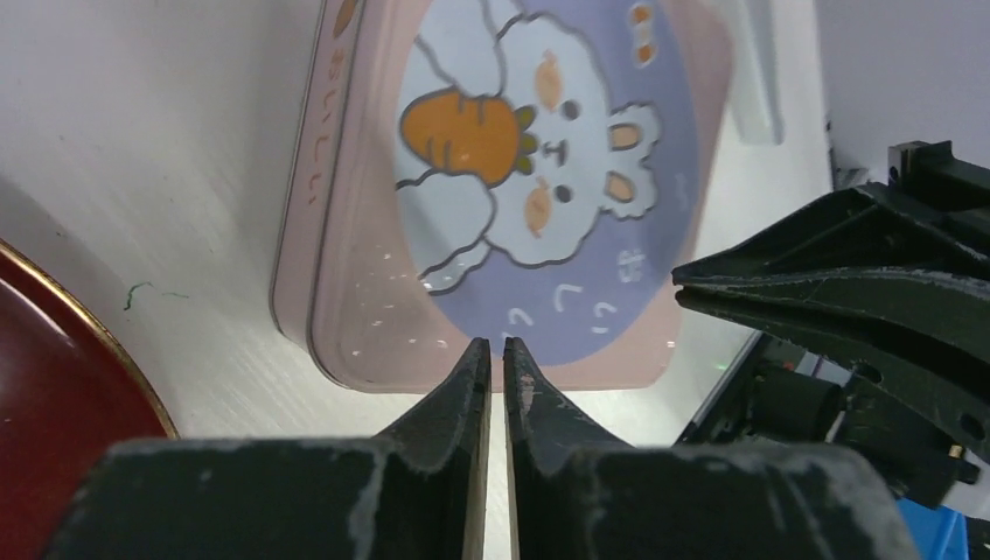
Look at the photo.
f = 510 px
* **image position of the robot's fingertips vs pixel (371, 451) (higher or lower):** Higher
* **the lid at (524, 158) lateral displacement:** 0.4 inches to the right
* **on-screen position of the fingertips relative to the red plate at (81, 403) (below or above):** Above
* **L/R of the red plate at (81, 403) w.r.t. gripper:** Left
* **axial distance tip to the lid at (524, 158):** 2.7 inches
